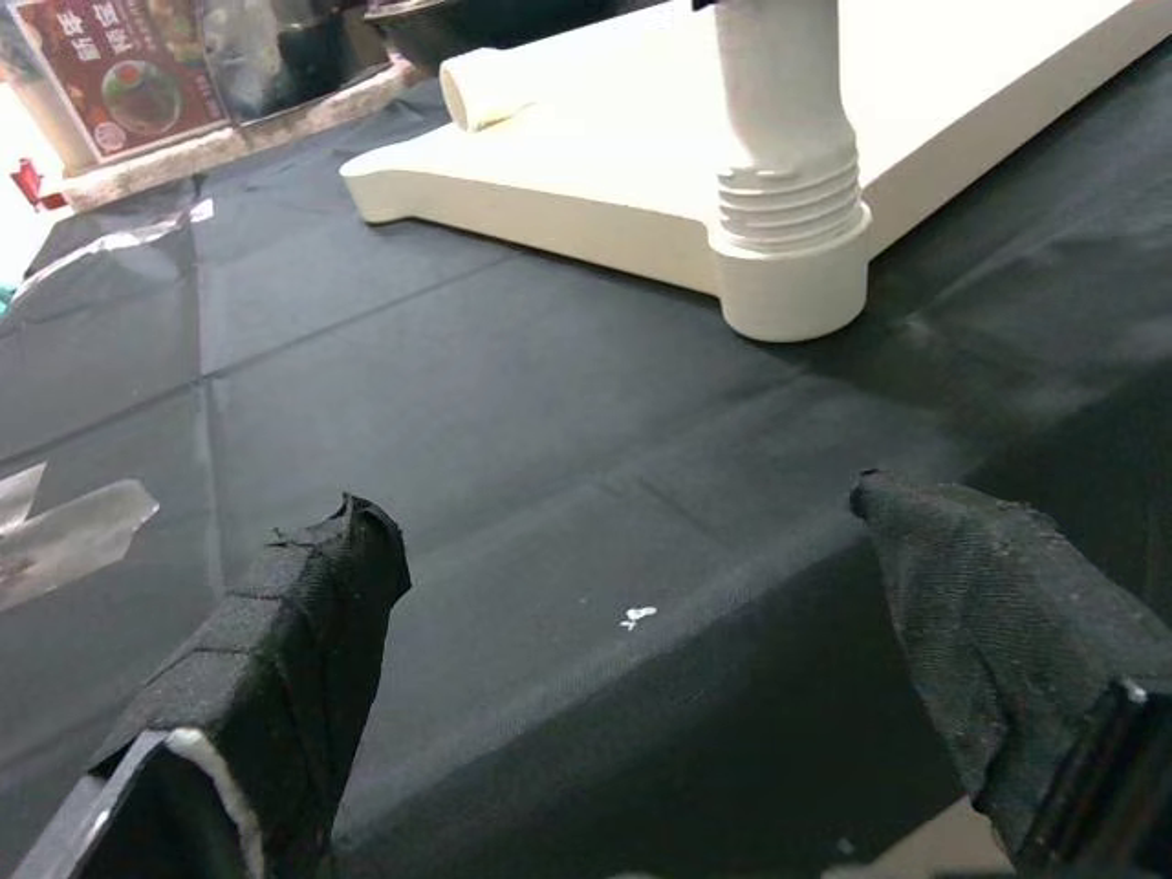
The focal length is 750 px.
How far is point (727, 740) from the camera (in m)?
0.168
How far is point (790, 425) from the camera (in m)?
0.218
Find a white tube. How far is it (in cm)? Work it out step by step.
Pixel: (788, 237)
Edges: (722, 170), (856, 170)
Apparent size = 856 − 722 = 134 px
True size ≈ 4.2 cm
Depth = focal length × true size ÷ apparent size = 750 × 4.2 ÷ 134 = 23.5 cm
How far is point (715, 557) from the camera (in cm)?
18.6
